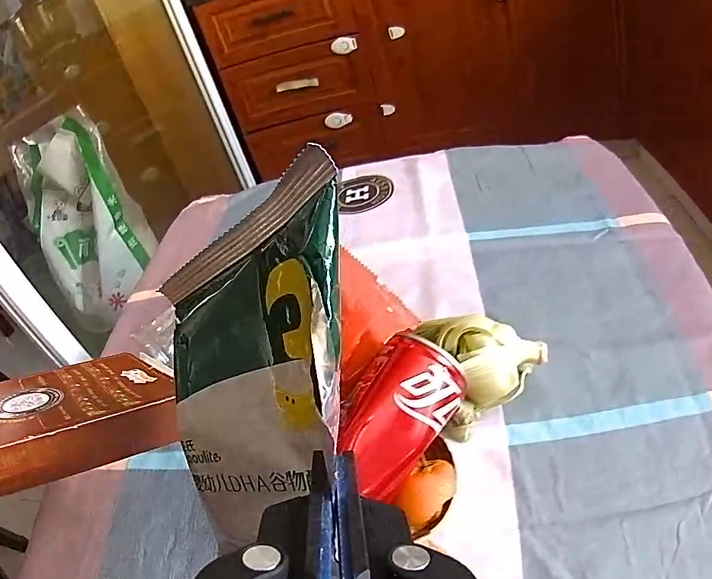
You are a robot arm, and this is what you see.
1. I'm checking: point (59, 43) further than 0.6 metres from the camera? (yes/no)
yes
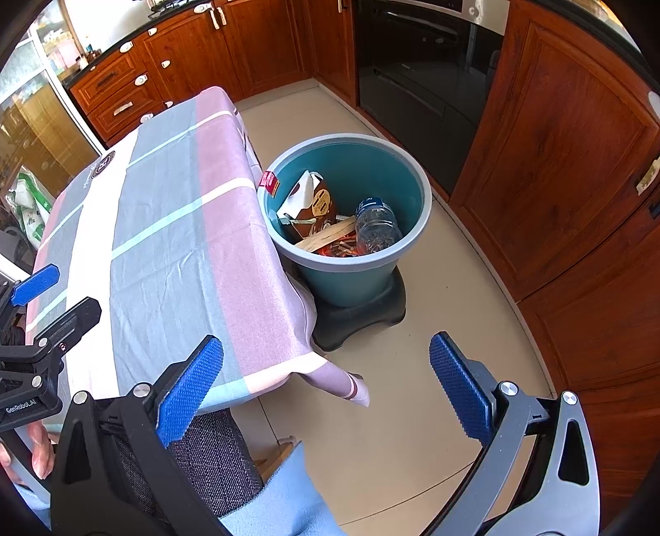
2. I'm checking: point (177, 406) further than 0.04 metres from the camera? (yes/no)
yes
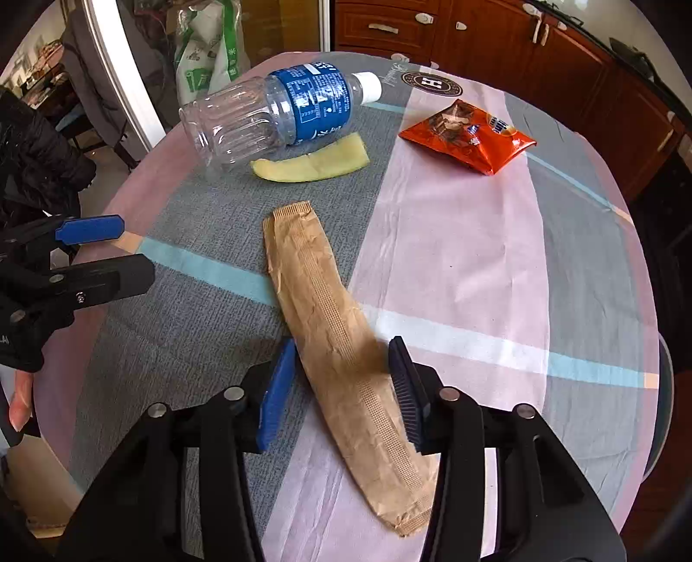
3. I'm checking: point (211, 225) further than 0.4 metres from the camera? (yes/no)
no
